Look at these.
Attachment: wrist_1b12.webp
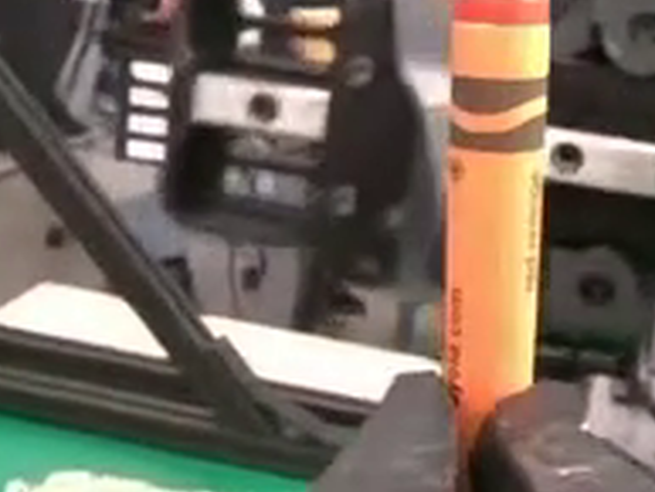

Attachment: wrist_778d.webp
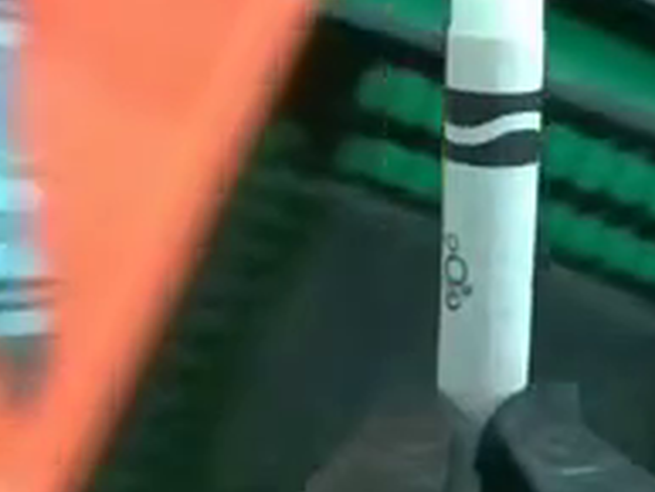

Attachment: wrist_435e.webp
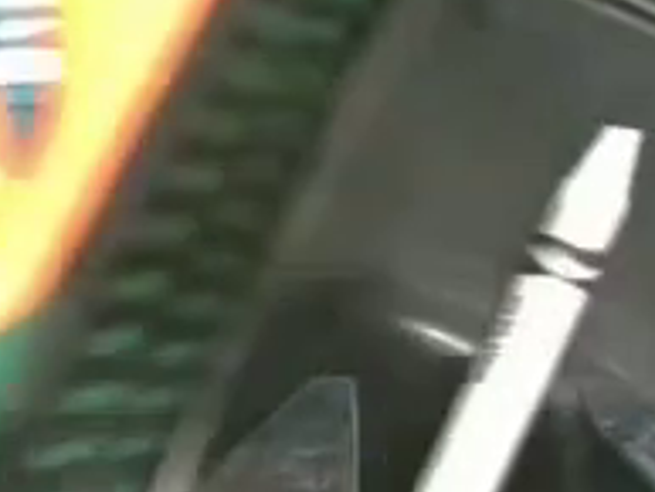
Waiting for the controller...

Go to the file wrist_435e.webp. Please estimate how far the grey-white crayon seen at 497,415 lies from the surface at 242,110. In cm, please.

Around 6 centimeters.

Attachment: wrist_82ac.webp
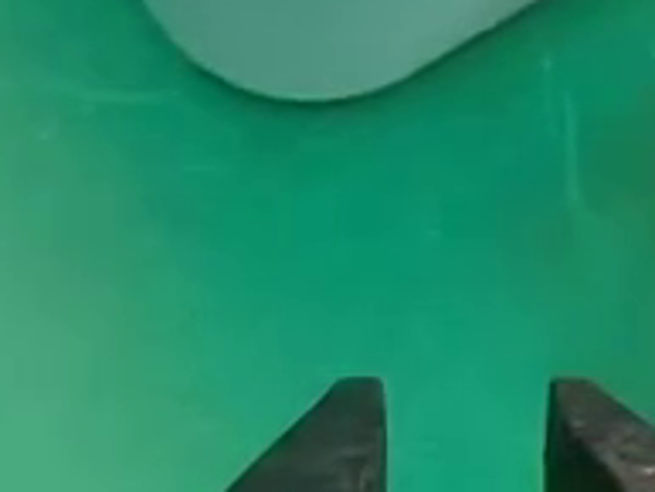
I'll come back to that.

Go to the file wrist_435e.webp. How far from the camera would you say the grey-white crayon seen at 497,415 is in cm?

Maybe 16 centimeters.

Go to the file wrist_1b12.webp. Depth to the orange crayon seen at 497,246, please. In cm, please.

It's about 10 centimeters away.

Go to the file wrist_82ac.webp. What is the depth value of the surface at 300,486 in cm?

I'd say 8 centimeters.

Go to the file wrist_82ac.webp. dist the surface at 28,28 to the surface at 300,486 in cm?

About 23 centimeters apart.

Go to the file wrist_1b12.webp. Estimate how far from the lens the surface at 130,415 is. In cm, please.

Maybe 60 centimeters.

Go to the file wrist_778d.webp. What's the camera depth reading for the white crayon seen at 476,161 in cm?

10 centimeters or so.

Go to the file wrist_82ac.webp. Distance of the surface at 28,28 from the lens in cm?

29 centimeters, roughly.

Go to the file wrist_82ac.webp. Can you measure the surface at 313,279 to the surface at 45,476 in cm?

7 centimeters or so.

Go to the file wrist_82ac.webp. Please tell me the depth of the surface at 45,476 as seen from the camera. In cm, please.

I'd estimate 25 centimeters.

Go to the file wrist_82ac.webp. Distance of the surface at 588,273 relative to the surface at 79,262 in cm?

Close to 12 centimeters.

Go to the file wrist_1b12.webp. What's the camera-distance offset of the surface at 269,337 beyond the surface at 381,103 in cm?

56 centimeters behind.

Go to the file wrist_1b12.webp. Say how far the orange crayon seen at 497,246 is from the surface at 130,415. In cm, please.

About 53 centimeters, straight-line.

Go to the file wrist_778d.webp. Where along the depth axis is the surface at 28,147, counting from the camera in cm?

Approximately 23 centimeters.

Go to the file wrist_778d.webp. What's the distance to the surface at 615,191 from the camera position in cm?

It's 20 centimeters away.

